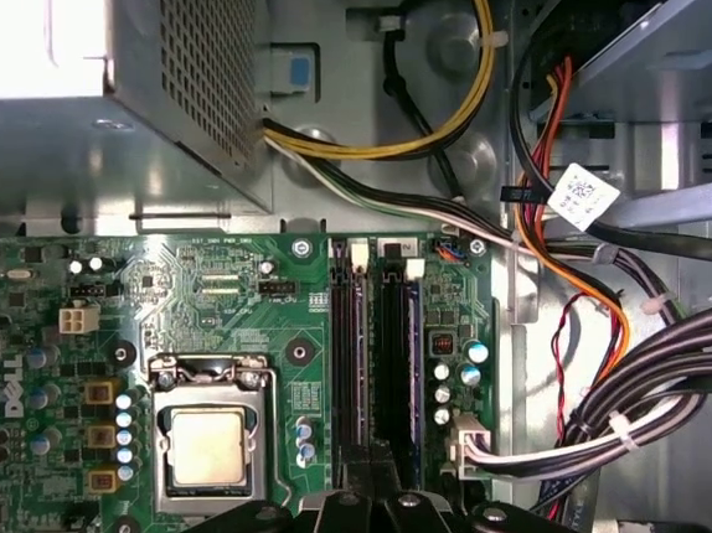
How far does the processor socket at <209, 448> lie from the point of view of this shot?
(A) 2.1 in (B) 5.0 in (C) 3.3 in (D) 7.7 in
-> D
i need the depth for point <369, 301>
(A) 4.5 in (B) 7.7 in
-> B
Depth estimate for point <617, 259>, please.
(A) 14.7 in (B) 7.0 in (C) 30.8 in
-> B
